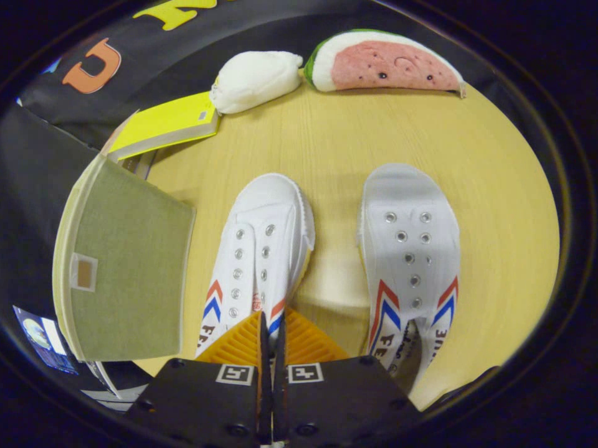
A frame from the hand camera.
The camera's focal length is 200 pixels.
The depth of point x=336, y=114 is 26.9cm.
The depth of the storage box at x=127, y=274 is 14.9cm.
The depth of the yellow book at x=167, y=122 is 28.1cm.
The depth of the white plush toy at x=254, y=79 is 22.9cm.
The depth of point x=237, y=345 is 8.4cm.
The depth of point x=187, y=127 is 27.5cm.
